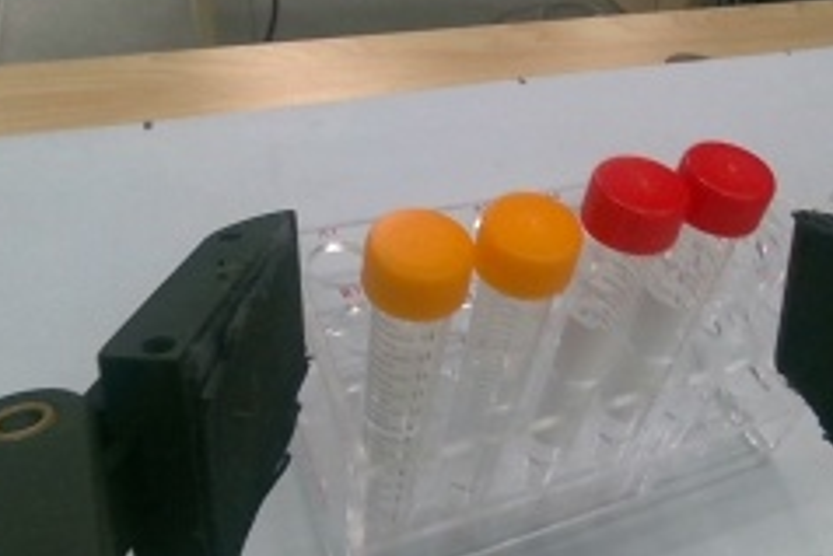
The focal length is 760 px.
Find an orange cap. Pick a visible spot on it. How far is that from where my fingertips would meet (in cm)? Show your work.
Where the fingertips would meet: at (532, 265), depth ≈ 11.2 cm
Orange cap: at (418, 253), depth ≈ 14.2 cm
Forward = object depth - fingertip depth = 14.2 - 11.2 = 3.0 cm
Right of the fingertips ≈ -1.9 cm
Down from the fingertips ≈ -0.2 cm
Straight-line distance = √(forward² + right² + down²) = √(3.0² + (-1.9)² + (-0.2)²) = 3.6 cm
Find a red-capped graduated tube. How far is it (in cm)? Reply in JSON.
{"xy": [631, 208], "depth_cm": 15.1}
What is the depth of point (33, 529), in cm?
5.2
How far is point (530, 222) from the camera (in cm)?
15.1
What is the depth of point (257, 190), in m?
0.34
